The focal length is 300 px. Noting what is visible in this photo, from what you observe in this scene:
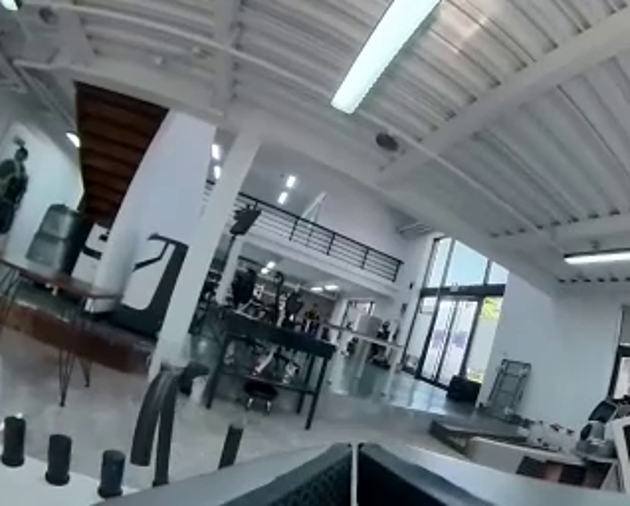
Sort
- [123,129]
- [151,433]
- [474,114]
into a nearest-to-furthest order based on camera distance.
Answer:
[151,433] < [474,114] < [123,129]

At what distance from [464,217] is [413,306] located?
1.943 m

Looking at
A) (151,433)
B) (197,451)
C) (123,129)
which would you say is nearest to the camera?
(151,433)

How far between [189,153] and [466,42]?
359.1 cm

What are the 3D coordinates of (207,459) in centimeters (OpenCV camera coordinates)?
(-70.4, 124.1, 155.7)

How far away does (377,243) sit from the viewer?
5260 mm

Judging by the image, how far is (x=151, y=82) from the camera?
2.891 metres

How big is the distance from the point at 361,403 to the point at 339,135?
3014 millimetres

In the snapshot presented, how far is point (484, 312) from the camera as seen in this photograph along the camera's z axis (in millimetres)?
4608

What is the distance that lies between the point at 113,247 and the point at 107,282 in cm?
37.5

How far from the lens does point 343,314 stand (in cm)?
521.7

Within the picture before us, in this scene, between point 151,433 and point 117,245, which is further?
point 117,245

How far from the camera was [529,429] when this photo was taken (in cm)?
354.2

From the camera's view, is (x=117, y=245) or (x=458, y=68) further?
(x=117, y=245)

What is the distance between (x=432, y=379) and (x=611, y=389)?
2907 mm

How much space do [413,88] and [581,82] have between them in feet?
3.998

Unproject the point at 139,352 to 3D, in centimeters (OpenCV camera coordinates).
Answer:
(-165.9, 87.3, 254.1)

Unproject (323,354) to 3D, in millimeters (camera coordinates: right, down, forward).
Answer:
(72, 936, 2673)

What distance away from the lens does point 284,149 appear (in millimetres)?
3321

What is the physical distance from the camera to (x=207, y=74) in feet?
9.323

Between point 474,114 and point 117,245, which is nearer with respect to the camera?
point 474,114

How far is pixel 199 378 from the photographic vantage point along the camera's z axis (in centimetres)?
246.9

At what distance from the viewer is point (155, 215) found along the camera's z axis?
3.569 meters
